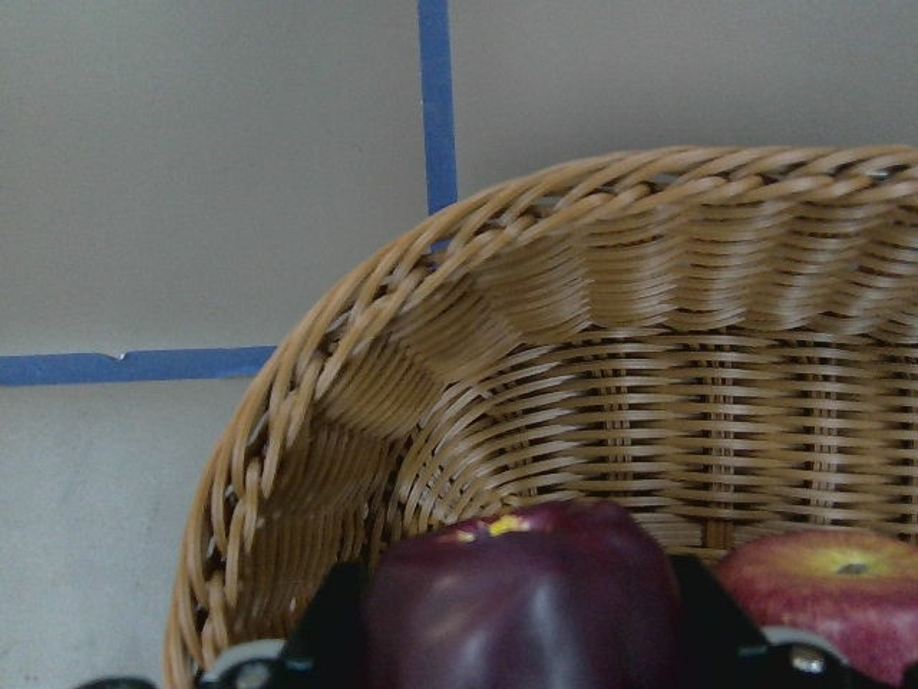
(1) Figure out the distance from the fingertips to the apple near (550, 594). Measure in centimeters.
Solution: 3.3 centimeters.
